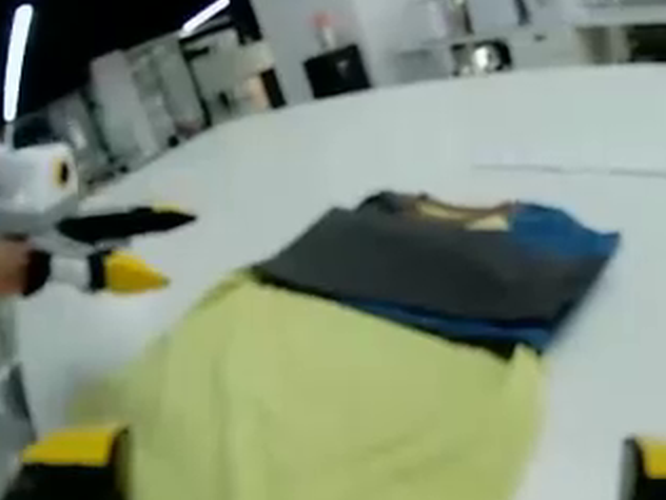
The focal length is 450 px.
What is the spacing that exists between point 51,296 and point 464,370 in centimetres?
70.9

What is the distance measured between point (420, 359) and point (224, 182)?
71.8 centimetres

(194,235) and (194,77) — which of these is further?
(194,77)

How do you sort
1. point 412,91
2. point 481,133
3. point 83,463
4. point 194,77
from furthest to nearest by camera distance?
point 194,77 → point 412,91 → point 481,133 → point 83,463

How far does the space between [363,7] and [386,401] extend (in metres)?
2.856

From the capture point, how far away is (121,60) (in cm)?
488.9

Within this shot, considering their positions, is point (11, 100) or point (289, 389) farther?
point (11, 100)

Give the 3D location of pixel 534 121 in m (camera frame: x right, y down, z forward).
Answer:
(0.317, -0.203, 0.626)

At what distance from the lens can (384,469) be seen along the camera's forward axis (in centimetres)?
21.4

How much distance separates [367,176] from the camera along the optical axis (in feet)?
2.082

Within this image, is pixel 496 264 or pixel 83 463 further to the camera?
pixel 496 264

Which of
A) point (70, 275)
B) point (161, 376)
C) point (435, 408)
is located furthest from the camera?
point (161, 376)

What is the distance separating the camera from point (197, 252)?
59.7 cm

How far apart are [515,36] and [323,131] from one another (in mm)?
1685

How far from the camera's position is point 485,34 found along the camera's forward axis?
217.3cm

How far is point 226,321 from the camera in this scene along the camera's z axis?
1.311ft

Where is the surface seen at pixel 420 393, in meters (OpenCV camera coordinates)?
(0.052, 0.087, 0.253)

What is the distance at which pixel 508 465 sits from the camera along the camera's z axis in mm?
187

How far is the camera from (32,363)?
462 millimetres

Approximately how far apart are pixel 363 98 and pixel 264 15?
224.2 cm

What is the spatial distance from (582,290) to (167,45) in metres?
6.153

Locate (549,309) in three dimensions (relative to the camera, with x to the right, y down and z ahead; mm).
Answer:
(136, 39, 254)

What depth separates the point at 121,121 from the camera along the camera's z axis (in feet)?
16.669
